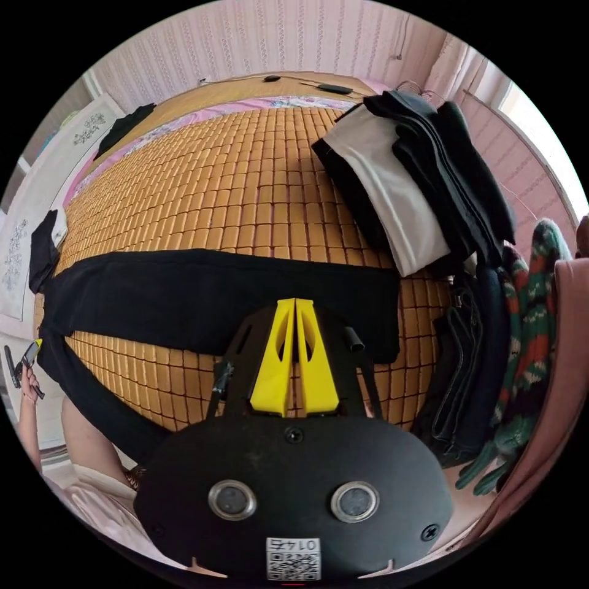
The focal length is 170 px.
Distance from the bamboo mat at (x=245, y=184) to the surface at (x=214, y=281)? approx 6.6 in
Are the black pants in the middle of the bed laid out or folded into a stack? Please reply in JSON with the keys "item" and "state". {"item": "black pants", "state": "laid out"}
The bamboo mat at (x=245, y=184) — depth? It's roughly 9.2 in from the lens.
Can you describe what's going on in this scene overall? A gripper with yellow fingers is held over a bed covered with a tan mat made of small tiles, where a pair of black pants is spread out. Stacks of folded dark and pale clothing sit on the right, and the wall behind is pink and patterned. Part of a person is visible at the lower left, with a hand holding a tool that has a yellow tip.
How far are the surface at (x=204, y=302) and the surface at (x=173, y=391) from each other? I'd say 5.0 in.
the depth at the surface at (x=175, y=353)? 7.2 in or so.
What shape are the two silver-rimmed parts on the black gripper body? Round, like discs
